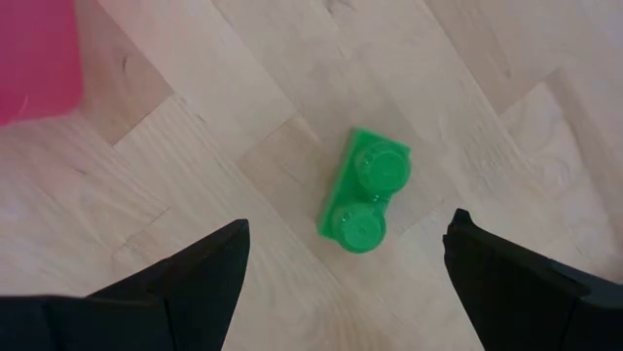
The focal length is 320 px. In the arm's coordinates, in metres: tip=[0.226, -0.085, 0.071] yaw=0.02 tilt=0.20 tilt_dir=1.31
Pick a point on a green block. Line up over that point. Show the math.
Green block: at (375, 167)
Where the gripper would land: (323, 185)
Gap right in the picture ≈ 0.022 m
Gap up in the picture ≈ 0.016 m
Picture right, in the arm's axes = (cos(yaw), sin(yaw)) = (cos(0.02), sin(0.02)) = (1.000, 0.020)
Picture up, in the arm's axes = (-sin(yaw), cos(yaw)) = (-0.020, 1.000)
Move = gap right * picture right + gap up * picture up = 0.022 * (1.000, 0.020) + 0.016 * (-0.020, 1.000) = (0.022, 0.016) m
New position = tip + move = (0.226, -0.085) + (0.022, 0.016) = (0.248, -0.069) m
Length of the move = sqrt(0.022^2 + 0.016^2) = 0.027 m
Lined up before the move (within 0.02 m)? 0.027 >= 0.02, so no
